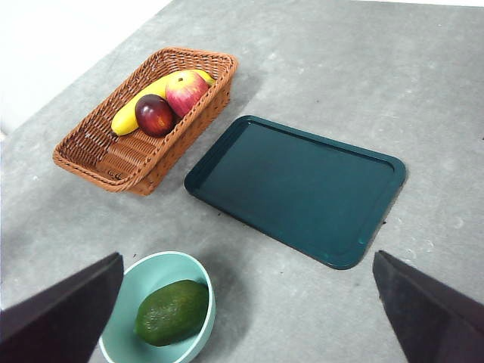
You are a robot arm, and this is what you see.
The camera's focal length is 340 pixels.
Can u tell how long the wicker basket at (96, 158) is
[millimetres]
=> It measures roughly 288 millimetres.
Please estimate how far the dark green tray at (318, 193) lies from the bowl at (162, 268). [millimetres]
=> Somewhere around 206 millimetres.
